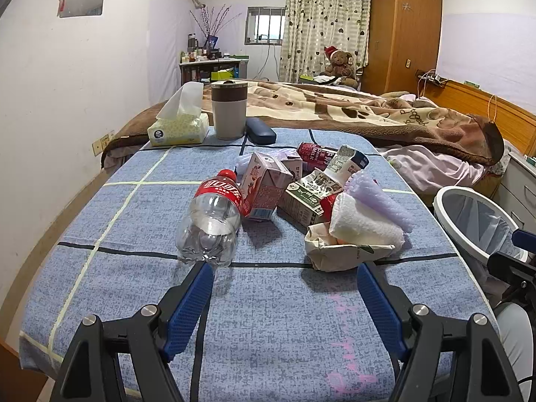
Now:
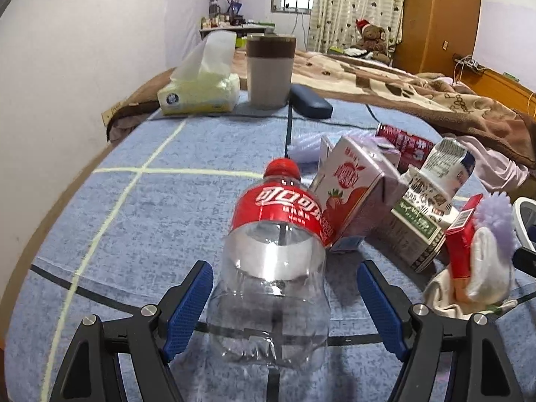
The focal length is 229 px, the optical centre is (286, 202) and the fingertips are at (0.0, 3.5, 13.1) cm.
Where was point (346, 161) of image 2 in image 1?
[255, 165]
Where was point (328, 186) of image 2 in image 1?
[248, 182]
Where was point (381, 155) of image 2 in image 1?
[277, 160]
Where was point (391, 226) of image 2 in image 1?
[292, 204]
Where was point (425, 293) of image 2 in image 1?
[306, 237]
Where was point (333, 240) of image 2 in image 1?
[249, 211]
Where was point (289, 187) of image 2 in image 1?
[222, 180]
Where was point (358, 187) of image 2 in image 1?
[258, 178]
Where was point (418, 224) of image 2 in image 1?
[309, 200]
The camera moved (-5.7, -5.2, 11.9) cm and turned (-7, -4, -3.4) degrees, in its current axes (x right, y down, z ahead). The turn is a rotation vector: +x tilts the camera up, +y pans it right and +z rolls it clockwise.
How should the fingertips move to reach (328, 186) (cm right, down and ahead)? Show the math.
In image 1: (248, 182)
Lens distortion: small
Without the rotation = (248, 182) rotated by (7, 4, 3.4) degrees = (266, 152)
Shift in x = 266 - 328 = -62 px
Pixels from centre = 266 - 286 = -20 px
Depth = (focal length * move right - pixels from centre * move ahead) / shift = (229 * (-5.7) - (-20) * 11.9) / (-62) = (-1305.3 - (-238)) / (-62) = -1067.3 / (-62) = 17.2 cm
Right of the camera = (x - centre x) * depth / focal length = (328 - 286) * 17.2 / 229 = 3.2 cm
Down from the camera = (y - centre y) * depth / focal length = (186 - 202) * 17.2 / 229 = -1.2 cm
Offset = (right, down, depth) - fingertips = (3.2, -1.2, 17.2) - (0.0, 3.5, 13.1) = (3.2, -4.7, 4.1) cm
Between the fingers? no
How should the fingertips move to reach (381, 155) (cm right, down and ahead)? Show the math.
In image 1: (277, 160)
Lens distortion: too large to triangulate
Depth by eye ~ 15.2 cm
Right of the camera ~ 6.8 cm
Down from the camera ~ -3.4 cm
Offset = (right, down, depth) - fingertips = (6.8, -3.4, 15.2) - (0.0, 3.5, 13.1) = (6.8, -6.9, 2.1) cm
Between the fingers? no
